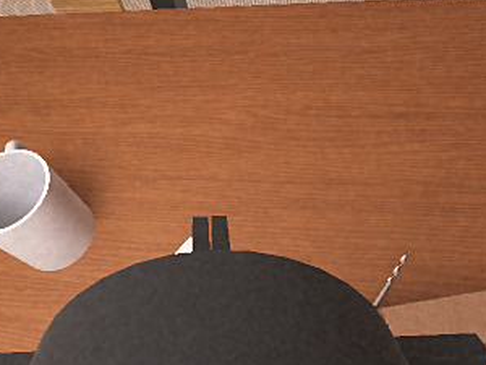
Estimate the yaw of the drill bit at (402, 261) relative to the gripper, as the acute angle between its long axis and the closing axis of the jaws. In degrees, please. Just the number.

48

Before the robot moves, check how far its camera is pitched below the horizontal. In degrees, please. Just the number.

61

